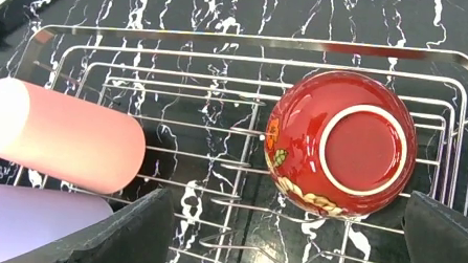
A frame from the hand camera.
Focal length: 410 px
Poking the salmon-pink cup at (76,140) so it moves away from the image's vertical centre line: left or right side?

right

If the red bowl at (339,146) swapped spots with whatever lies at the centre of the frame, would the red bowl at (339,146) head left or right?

left

